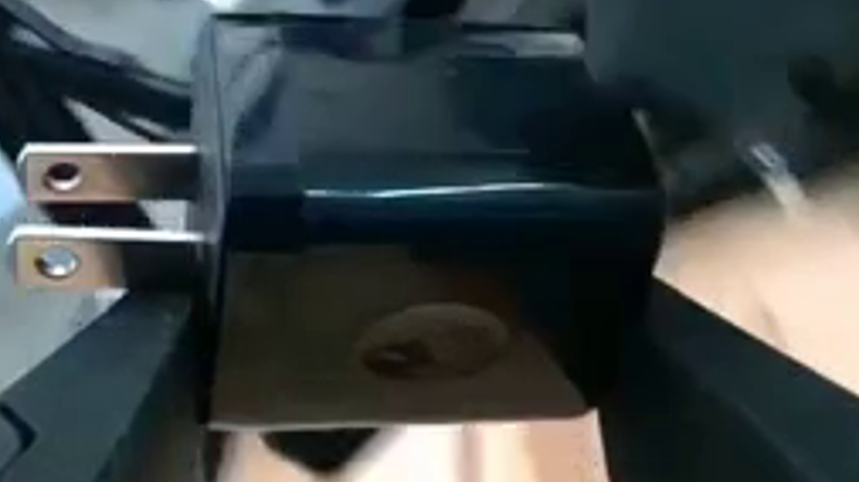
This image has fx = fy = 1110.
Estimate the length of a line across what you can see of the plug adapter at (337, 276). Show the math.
True span ≈ 3.7 cm
Edges: (337, 18), (337, 422)
Span in the image = 422 − 18 = 404 px
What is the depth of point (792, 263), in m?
0.471
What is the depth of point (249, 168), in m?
0.088
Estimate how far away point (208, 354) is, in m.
0.096
